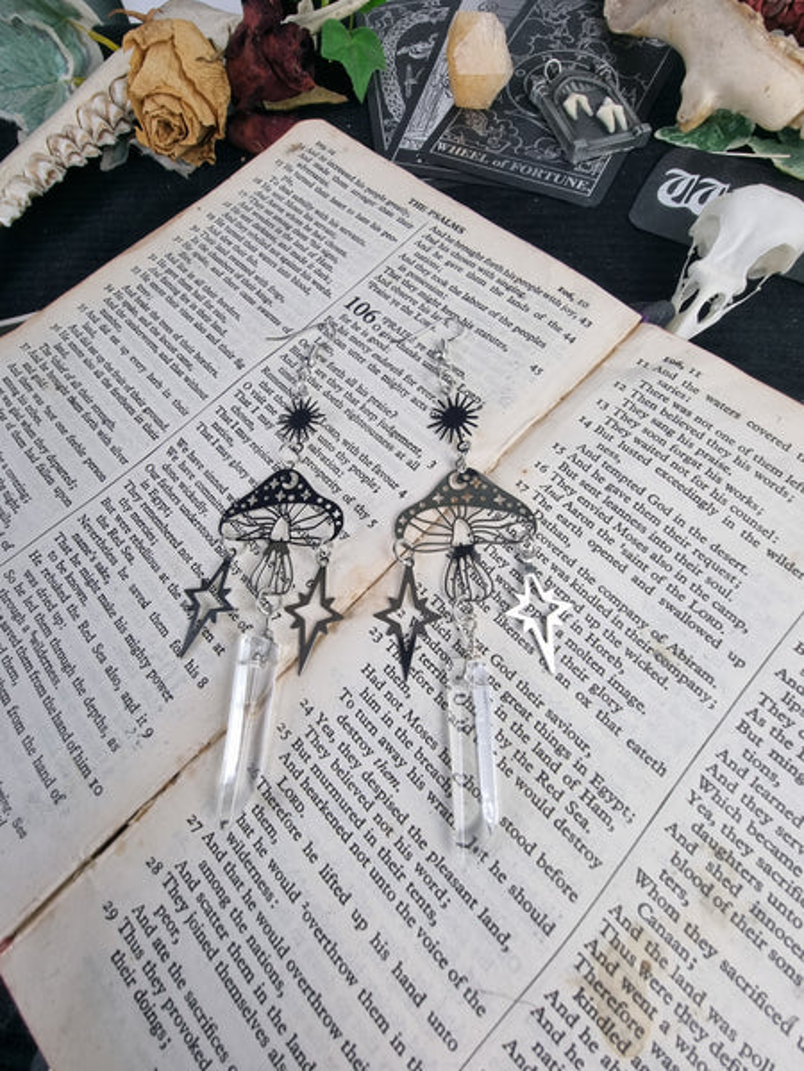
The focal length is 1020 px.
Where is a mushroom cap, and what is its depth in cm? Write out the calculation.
Location: (465, 509)
Edges: (397, 520), (529, 509)
Apparent span = √((529 − 397)² + (520 − 509)²) = 132 px
Physical span ≈ 3.2 cm
Depth = focal length × physical span / apparent span = 1020 × 3.2 / 132 = 24.7 cm
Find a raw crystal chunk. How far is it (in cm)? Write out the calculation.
Location: (477, 58)
Edges: (476, 11), (477, 106)
Apparent span = √((477 − 476)² + (106 − 11)²) = 95 px
Physical span ≈ 3.0 cm
Depth = focal length × physical span / apparent span = 1020 × 3.0 / 95 = 32.2 cm
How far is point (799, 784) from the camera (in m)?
0.21
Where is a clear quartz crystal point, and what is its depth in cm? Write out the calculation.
Location: (247, 722)
Edges: (226, 825), (261, 636)
Apparent span = √((261 − 226)² + (825 − 636)²) = 192 px
Physical span ≈ 4.3 cm
Depth = focal length × physical span / apparent span = 1020 × 4.3 / 192 = 22.8 cm
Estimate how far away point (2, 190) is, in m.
0.33
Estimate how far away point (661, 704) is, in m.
0.22
